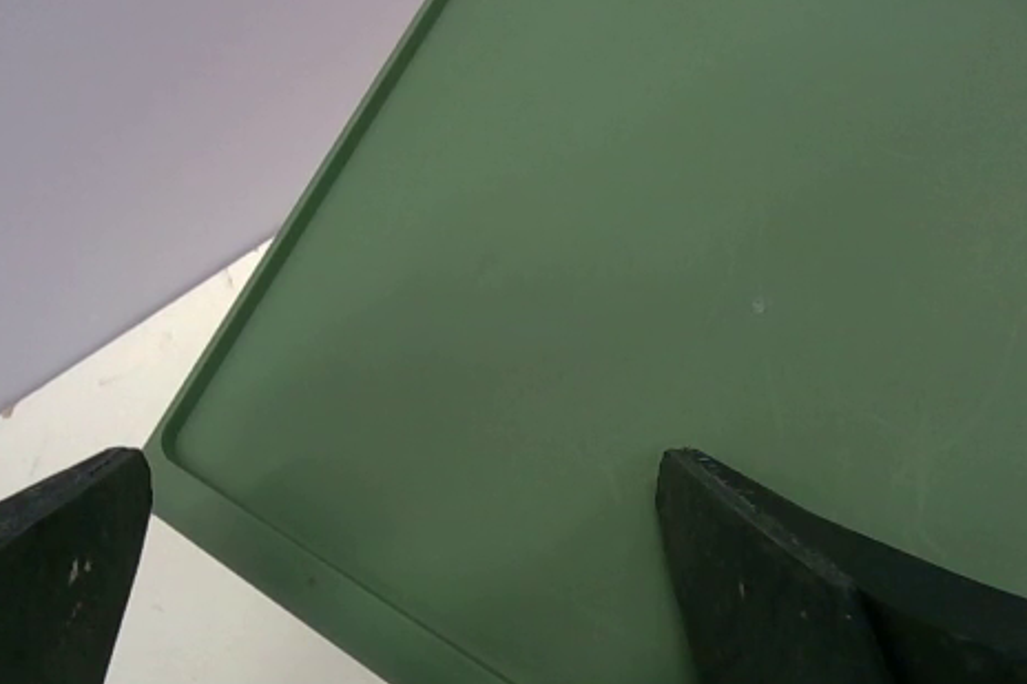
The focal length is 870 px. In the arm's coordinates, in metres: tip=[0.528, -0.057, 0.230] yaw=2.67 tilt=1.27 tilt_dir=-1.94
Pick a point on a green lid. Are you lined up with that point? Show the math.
Green lid: pixel (738, 164)
Going straight down, the gripper lands at: (435, 491)
Error right in the picture ≈ 0.063 m
Error up in the picture ≈ 0.062 m
Picture right, in the arm's axes = (cos(yaw), sin(yaw)) = (cos(2.67), sin(2.67)) = (-0.891, 0.454)
Picture up, in the arm's axes = (-sin(yaw), cos(yaw)) = (-0.454, -0.891)
Move = error right × picture right + error up × picture up = 0.063 × (-0.891, 0.454) + 0.062 × (-0.454, -0.891) = (-0.084, -0.027) m
Target = tip + move = (0.528, -0.057) + (-0.084, -0.027) = (0.444, -0.084) m
Length of the move = √((-0.084)² + (-0.027)²) = 0.088 m
Lined up (within 0.02 m)? 0.088 ≥ 0.02, so no
